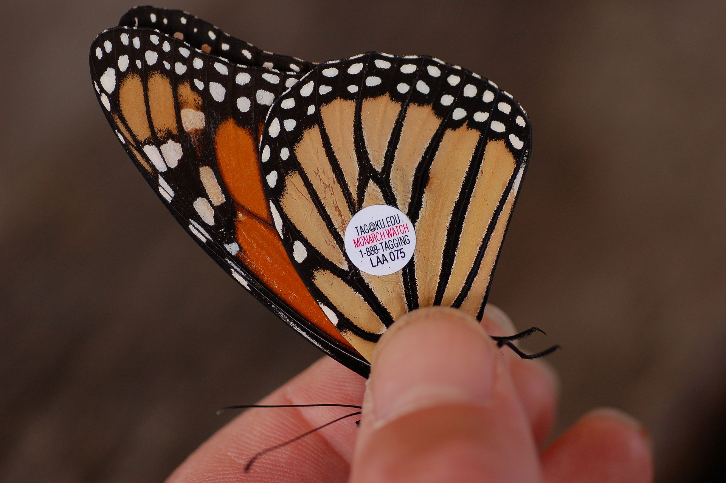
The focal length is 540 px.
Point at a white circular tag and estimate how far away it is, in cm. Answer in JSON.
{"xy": [380, 239], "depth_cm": 6.9}
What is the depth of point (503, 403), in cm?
6.0
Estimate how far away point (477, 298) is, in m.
0.070
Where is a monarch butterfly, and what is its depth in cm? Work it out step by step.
Location: (318, 170)
Edge pixels: (93, 72), (551, 348)
Apparent size = √((551 − 93)² + (348 − 72)²) = 535 px
Real size ≈ 6.7 cm
Distance = focal length × real size ÷ apparent size = 540 × 6.7 ÷ 535 = 6.8 cm
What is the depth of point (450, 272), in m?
0.070
